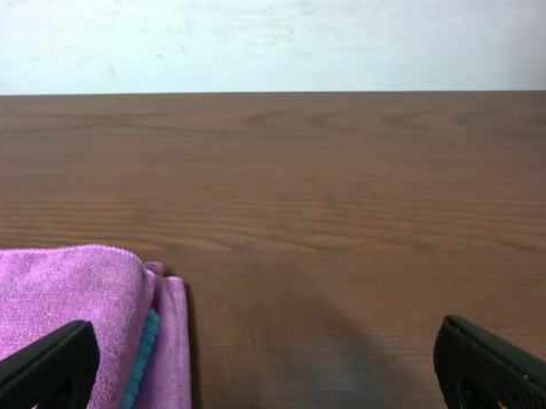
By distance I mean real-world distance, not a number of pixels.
**Question:** What distance is there between pixel (x=150, y=140) and pixel (x=516, y=217)?
**Answer:** Roughly 42.6 cm

**Question:** What distance is there between pixel (x=21, y=68) and pixel (x=487, y=372)?
**Answer:** Roughly 74.6 cm

**Question:** What distance is there between pixel (x=360, y=177) and pixel (x=168, y=28)?
**Answer:** Roughly 38.7 cm

**Question:** How far into the scene is pixel (x=21, y=68), counting from the camera?
**Answer:** Roughly 59.7 cm

